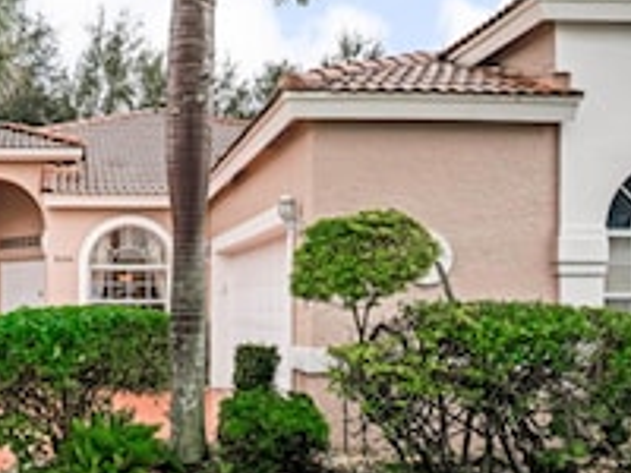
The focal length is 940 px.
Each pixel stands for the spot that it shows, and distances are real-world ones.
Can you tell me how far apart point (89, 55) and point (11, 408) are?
3007cm

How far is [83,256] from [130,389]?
34.1 ft

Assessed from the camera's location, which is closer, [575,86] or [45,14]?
[575,86]

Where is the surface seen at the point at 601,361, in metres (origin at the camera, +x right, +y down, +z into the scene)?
(2.28, 1.01, 8.72)

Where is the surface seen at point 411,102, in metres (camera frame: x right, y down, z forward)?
(0.93, -1.39, 9.99)

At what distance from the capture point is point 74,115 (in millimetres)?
35226

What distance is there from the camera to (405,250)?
8389 mm

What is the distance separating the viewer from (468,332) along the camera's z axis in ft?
26.7

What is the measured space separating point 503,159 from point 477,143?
1.07ft

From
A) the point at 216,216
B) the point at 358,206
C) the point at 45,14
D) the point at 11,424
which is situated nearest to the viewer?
the point at 11,424

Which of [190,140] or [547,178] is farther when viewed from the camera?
[547,178]

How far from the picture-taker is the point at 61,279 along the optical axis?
18.5 m

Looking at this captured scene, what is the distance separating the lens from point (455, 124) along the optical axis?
10.3m

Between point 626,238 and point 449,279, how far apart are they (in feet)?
6.88

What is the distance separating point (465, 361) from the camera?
26.9ft

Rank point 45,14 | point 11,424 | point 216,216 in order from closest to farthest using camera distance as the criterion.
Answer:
point 11,424 → point 216,216 → point 45,14

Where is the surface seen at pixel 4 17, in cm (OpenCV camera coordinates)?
(-681, -483, 1959)

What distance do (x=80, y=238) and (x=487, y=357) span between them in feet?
39.6

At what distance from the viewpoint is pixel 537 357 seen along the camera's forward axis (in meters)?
8.32

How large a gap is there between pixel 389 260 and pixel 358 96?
2222mm

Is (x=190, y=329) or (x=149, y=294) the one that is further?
(x=149, y=294)

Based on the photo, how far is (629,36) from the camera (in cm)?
1080

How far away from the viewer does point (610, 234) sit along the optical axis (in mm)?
11032
